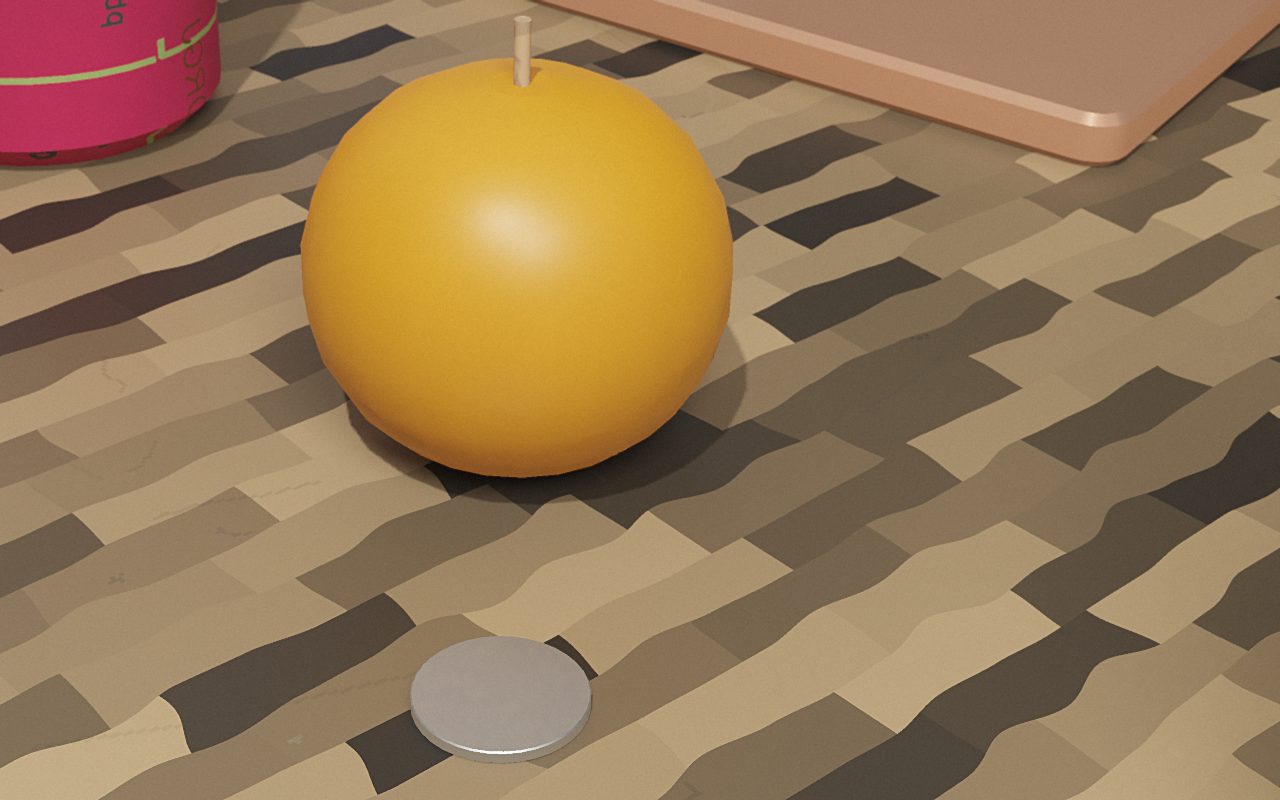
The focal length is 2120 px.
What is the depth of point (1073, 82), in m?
0.453
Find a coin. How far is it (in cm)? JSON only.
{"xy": [500, 699], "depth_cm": 28.9}
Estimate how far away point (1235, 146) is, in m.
0.458
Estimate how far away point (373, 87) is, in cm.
46.4
